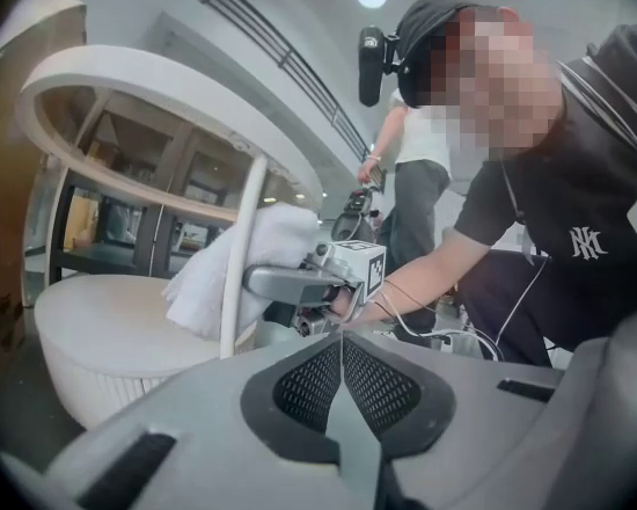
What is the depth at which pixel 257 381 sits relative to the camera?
0.06 metres

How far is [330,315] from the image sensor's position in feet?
0.69

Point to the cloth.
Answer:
[254,256]

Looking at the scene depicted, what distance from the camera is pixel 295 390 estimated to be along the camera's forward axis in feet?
0.23

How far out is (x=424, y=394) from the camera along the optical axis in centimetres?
4.7

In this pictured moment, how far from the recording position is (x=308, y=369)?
0.08 meters

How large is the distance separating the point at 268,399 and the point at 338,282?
0.480ft

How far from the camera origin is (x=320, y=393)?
0.275 feet

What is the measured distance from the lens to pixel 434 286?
12.77 inches

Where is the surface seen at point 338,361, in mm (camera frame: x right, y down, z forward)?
(12, 68, 103)

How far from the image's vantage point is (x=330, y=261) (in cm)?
21.2

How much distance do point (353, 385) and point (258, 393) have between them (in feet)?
0.21

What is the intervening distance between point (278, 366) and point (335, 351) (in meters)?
0.04

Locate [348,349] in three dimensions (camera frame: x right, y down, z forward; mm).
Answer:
(18, 59, 102)
